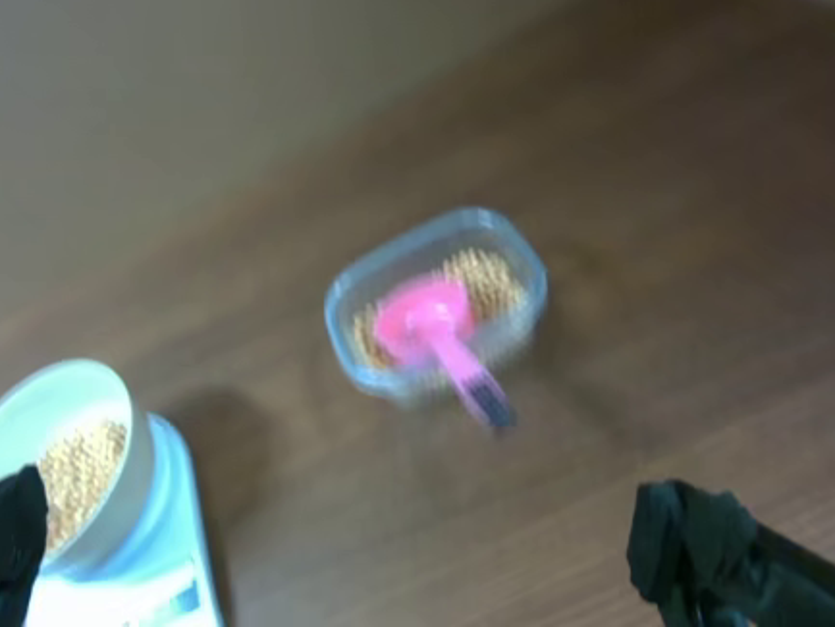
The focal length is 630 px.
How far laterally do the gripper fingers have to travel to be aligned with the scoop located at (423,315)?
(a) left: 53 millimetres
(b) right: 53 millimetres
b
The tub located at (510,251) is on the left or the right of the end effector?
(a) left
(b) right
b
Compute the distance along the gripper's forward axis from the finger tips to the scoop located at (423,315).
(a) 479 millimetres
(b) 337 millimetres
b
find the forward offset of the tub located at (510,251) from the fingertips along the gripper's pointing direction
(a) 722 millimetres
(b) 374 millimetres
b
